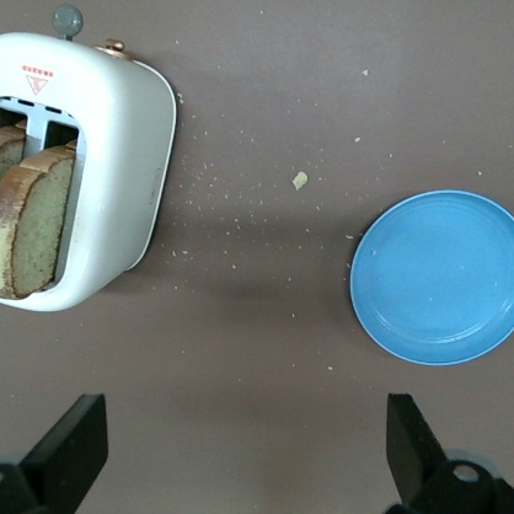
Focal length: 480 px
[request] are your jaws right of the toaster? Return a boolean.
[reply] true
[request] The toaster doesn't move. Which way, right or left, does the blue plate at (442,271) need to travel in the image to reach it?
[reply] left
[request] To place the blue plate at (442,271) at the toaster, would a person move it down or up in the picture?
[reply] up
